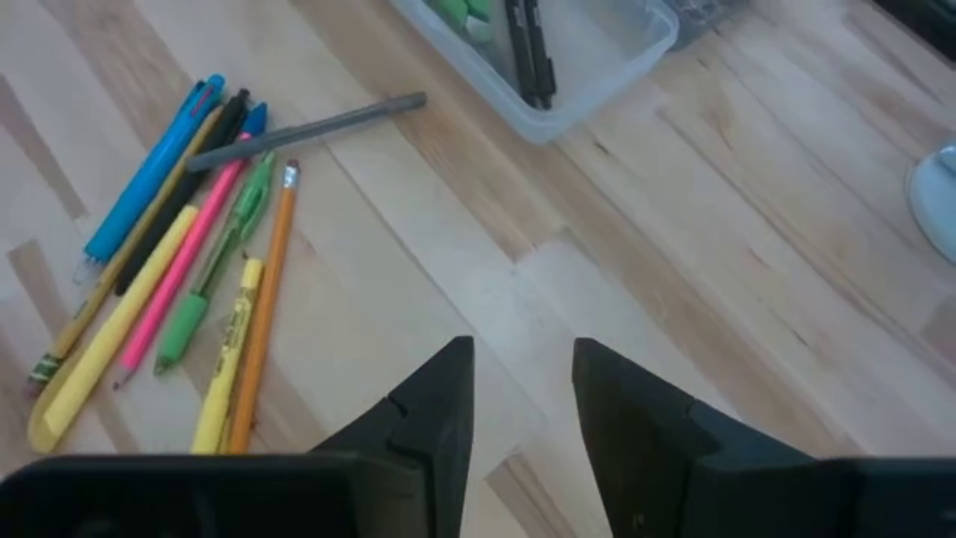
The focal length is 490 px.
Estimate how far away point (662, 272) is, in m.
0.299
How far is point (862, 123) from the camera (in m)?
0.358
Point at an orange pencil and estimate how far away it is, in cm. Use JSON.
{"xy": [260, 329], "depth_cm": 25.7}
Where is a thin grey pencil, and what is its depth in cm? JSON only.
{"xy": [290, 135], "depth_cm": 29.6}
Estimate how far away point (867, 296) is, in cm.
30.7
